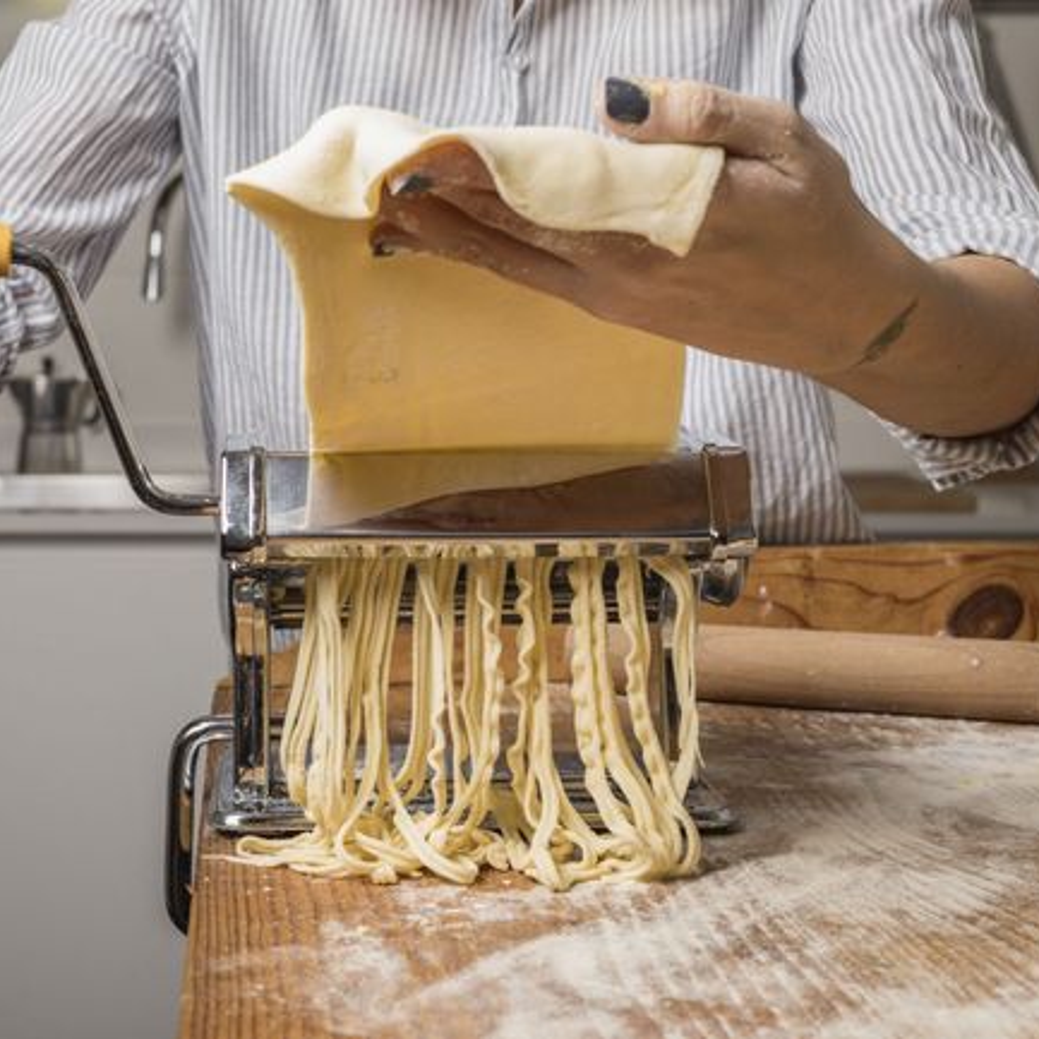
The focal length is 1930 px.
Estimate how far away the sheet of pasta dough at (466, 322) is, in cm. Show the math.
Edges: (227, 179), (718, 179)
Real span ≈ 19.0 cm
Apparent span = 718 - 227 = 491 px
Distance = focal length × real span / apparent span = 1930 × 19.0 / 491 = 74.7 cm
